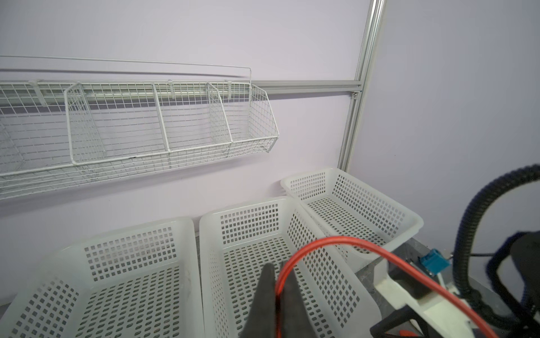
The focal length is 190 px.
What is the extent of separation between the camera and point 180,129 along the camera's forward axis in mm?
464

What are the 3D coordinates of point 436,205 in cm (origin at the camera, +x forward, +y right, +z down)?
(58.2, 49.9, 11.2)

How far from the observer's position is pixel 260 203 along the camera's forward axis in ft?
1.737

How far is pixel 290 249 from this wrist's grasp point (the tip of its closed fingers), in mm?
457

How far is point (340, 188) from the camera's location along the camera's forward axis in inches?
28.12

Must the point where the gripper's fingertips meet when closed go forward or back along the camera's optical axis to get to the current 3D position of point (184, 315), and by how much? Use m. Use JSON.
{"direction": "forward", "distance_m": 0.279}

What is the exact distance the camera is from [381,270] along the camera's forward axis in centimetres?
18.4

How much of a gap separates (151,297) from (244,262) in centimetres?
20.4

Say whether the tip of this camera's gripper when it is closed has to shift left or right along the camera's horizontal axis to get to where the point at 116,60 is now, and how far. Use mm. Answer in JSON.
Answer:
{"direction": "left", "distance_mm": 278}

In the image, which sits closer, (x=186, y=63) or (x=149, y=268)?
(x=186, y=63)

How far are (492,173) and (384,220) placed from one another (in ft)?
0.892

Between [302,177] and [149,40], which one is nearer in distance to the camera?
[149,40]

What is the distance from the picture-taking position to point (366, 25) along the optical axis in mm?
628

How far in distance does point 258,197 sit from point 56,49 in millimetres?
553

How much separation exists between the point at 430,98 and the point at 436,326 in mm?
583

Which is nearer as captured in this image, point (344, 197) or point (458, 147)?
point (458, 147)

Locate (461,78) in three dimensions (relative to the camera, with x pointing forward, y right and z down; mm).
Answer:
(487, 484, -210)

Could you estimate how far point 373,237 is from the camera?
22.63 inches

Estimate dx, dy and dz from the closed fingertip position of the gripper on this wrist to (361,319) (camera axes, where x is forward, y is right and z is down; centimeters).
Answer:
(22.3, 14.8, 18.8)

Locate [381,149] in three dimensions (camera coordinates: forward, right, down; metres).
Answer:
(0.697, 0.395, -0.057)

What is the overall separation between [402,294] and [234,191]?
510 mm

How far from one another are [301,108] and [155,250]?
0.553 m

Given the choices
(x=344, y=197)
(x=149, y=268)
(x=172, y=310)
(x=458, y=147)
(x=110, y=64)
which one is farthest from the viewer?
(x=344, y=197)

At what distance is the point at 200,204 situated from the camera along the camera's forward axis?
57.1 cm

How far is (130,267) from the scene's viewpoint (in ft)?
1.426

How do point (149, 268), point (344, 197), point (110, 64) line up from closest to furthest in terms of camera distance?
point (110, 64) < point (149, 268) < point (344, 197)

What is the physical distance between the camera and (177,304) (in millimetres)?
390
